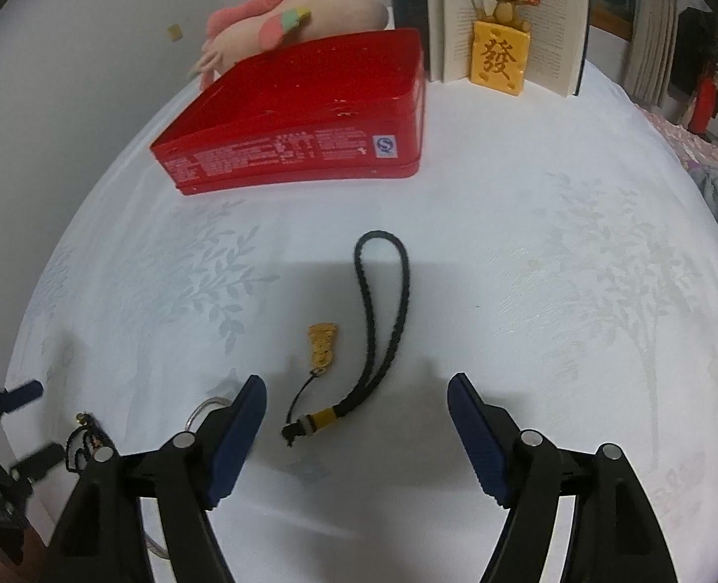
> Of the two, the point at x=301, y=74 and the point at x=328, y=163, which is closest to the camera?
The point at x=328, y=163 is closer to the camera.
> Tell me how far it is between the point at x=251, y=413 and the point at x=328, y=163.
I get 18.6cm.
> I need to know which of the point at x=261, y=209 and the point at x=251, y=413 is farther from the camera.
My answer is the point at x=261, y=209.
> Camera distance of the point at x=174, y=387?
Roughly 16.6cm.
> Tell me: the point at x=456, y=122 or the point at x=325, y=417, which is nearer the camera?
That would be the point at x=325, y=417.
> how far apart the point at x=261, y=209 and the point at x=456, y=122
I get 19.8cm.
> The point at x=325, y=417 is how far from the point at x=301, y=74?
The distance is about 42.2cm.
